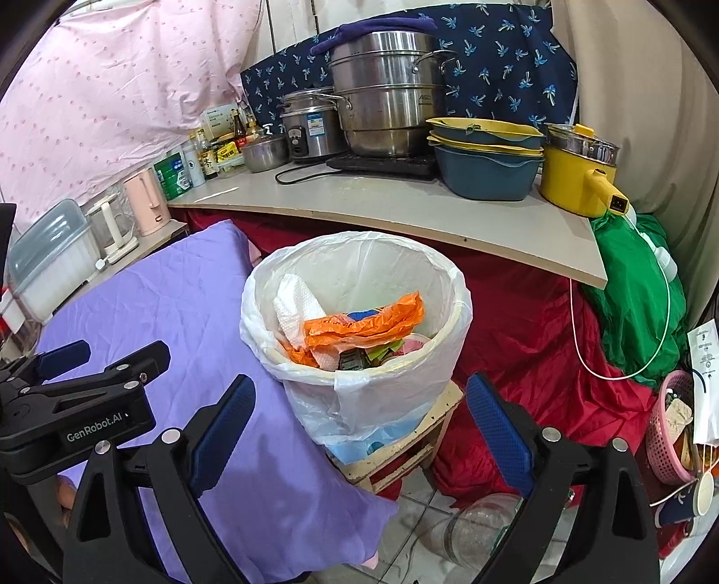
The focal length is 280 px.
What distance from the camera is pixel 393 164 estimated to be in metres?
0.55

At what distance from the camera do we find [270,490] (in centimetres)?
17.8

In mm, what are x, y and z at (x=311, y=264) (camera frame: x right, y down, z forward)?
(-72, -54, 396)

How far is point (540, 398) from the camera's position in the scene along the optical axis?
522 mm

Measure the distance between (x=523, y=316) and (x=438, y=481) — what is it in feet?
1.86

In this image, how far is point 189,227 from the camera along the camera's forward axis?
2.860 feet

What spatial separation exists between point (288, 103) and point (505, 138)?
69.7cm

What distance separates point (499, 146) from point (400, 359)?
37.1 centimetres

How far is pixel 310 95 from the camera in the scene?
667 mm

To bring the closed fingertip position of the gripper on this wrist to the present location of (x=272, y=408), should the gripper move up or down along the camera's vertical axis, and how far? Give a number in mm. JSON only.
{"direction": "down", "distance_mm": 64}

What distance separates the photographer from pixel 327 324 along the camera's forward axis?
1.002 ft

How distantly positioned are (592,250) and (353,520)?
459mm

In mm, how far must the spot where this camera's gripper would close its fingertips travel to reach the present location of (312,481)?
129

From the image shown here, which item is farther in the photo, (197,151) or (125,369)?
(197,151)

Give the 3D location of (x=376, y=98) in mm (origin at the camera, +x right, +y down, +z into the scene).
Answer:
(33, -432, 475)

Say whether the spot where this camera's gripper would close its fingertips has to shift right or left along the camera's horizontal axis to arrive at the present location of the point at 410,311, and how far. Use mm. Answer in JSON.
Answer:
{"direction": "right", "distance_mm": 51}

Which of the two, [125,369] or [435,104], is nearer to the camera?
[125,369]

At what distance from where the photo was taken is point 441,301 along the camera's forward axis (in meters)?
0.34

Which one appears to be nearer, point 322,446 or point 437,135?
point 322,446

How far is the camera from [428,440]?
0.59m

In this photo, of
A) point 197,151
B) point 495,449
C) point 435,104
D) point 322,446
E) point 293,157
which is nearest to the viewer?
point 495,449

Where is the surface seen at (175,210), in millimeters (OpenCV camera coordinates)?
(-734, -365, 882)

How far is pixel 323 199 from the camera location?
52.4 cm

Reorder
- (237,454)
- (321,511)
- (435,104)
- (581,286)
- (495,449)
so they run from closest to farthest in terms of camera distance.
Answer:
(495,449)
(321,511)
(237,454)
(581,286)
(435,104)

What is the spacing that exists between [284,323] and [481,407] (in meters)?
0.28

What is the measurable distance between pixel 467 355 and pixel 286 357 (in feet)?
1.60

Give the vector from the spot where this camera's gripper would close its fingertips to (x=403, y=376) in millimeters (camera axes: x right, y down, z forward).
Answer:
(34, 26, 99)
